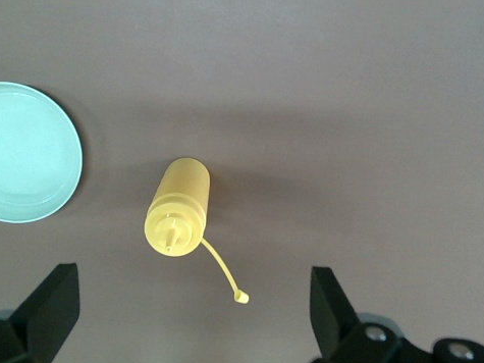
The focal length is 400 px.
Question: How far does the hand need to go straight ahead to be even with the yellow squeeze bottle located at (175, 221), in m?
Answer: ~0.230 metres

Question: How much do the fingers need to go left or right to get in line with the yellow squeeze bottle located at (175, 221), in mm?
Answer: Left: 37 millimetres

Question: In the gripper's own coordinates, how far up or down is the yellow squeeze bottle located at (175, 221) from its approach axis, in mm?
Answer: Down: 58 millimetres

